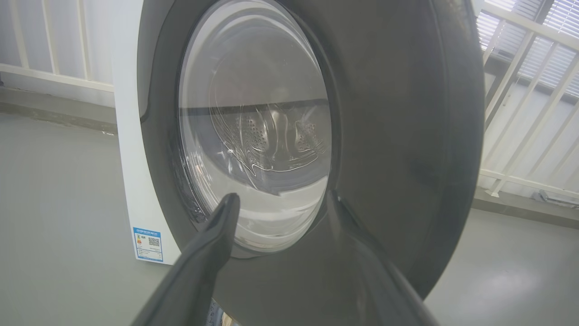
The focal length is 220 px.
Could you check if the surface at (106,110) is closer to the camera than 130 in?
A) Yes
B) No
A
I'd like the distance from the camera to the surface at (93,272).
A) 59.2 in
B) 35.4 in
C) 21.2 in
C
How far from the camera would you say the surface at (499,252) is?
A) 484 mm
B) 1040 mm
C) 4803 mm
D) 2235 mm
B
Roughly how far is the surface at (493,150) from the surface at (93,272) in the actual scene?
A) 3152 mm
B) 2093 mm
B
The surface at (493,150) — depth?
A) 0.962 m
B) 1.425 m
B
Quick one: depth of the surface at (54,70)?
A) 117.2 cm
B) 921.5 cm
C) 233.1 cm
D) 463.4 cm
A
